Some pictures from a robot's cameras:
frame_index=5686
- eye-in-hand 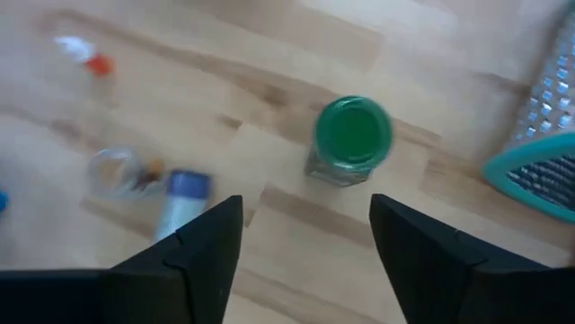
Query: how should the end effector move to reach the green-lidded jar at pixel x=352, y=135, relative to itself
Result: right: 2.7 centimeters; up: 1.2 centimeters; forward: 6.2 centimeters
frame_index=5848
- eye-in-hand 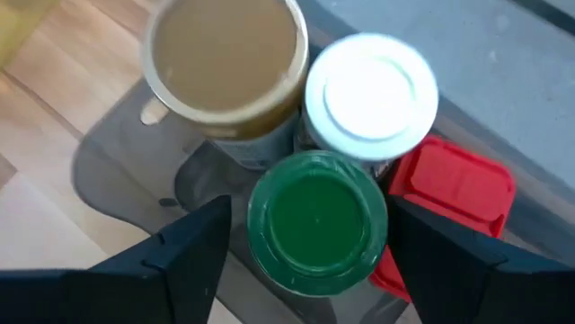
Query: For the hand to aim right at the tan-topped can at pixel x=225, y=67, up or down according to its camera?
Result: up
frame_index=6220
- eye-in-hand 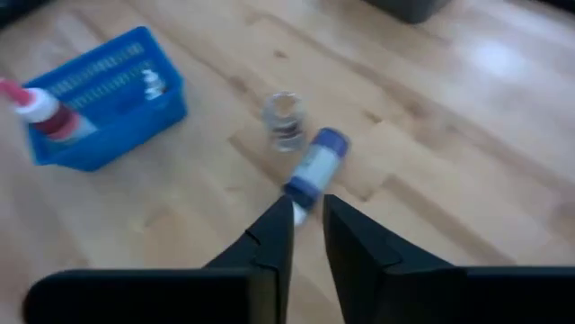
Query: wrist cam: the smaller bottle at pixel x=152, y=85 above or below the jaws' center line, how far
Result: up: 2.3 centimeters
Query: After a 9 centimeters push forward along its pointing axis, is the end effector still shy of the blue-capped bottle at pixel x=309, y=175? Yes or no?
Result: yes
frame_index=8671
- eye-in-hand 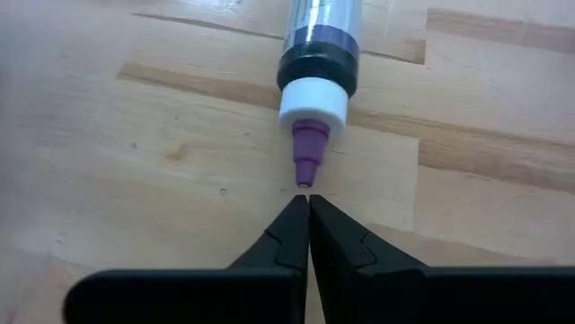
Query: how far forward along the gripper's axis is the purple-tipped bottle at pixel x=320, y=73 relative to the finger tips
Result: 2.0 centimeters
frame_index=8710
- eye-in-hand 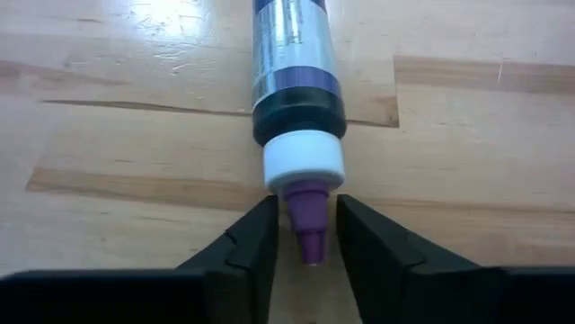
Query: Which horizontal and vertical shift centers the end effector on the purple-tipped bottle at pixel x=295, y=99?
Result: left: 0.8 centimeters; up: 4.2 centimeters
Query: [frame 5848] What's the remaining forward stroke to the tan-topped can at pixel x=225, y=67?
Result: 0.7 centimeters
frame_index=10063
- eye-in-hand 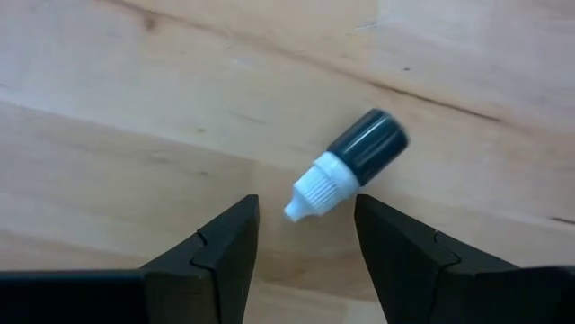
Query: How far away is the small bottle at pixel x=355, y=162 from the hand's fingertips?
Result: 2.4 centimeters
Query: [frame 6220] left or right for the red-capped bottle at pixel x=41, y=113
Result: left
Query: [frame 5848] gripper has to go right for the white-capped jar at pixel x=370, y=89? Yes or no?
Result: yes
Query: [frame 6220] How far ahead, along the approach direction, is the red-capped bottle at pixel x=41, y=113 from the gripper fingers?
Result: 14.9 centimeters
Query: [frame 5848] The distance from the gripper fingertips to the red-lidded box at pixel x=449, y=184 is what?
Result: 5.6 centimeters
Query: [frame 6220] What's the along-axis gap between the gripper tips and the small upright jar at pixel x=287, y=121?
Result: 16.6 centimeters
